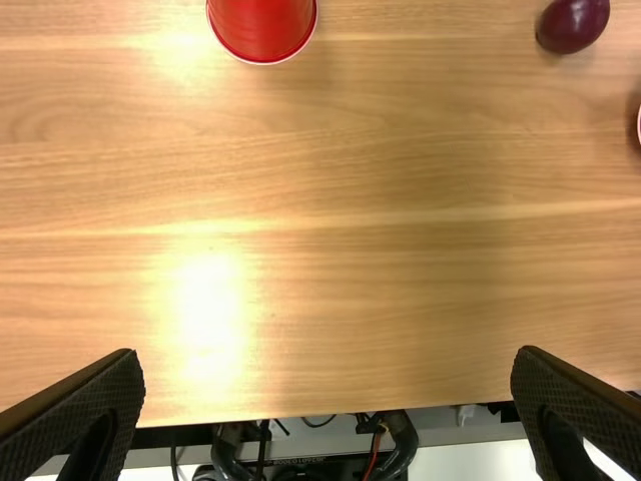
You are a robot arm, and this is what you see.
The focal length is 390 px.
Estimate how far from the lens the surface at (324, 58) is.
346 mm.
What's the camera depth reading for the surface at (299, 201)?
350 mm.
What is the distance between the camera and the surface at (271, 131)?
345 mm.
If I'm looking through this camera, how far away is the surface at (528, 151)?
363 mm.
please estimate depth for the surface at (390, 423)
387 mm.
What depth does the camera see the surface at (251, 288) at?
350 mm.
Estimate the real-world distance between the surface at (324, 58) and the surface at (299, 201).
129 mm.
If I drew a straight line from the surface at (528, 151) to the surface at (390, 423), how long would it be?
294 mm.
